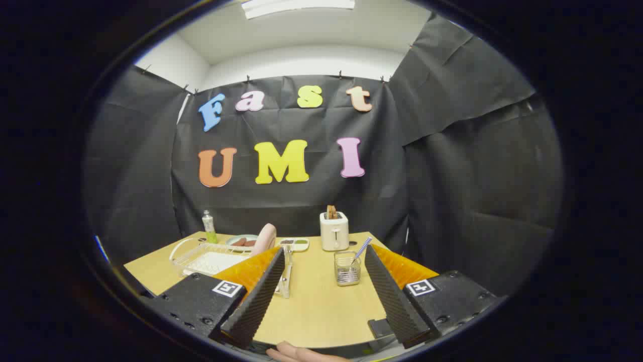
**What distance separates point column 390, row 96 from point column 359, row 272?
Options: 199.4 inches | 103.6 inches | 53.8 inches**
53.8 inches

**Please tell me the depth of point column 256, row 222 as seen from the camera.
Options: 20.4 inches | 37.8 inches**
37.8 inches

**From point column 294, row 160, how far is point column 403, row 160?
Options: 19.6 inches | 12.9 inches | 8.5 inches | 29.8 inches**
29.8 inches

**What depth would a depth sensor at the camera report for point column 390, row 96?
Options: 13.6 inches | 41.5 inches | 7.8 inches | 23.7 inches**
41.5 inches

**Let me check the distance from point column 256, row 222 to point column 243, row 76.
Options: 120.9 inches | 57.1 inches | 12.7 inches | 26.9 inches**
57.1 inches

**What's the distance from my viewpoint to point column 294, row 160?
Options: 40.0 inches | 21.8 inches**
40.0 inches

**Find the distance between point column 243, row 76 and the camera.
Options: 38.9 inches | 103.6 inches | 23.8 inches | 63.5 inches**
38.9 inches

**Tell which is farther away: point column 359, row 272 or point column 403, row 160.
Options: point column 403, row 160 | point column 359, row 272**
point column 403, row 160

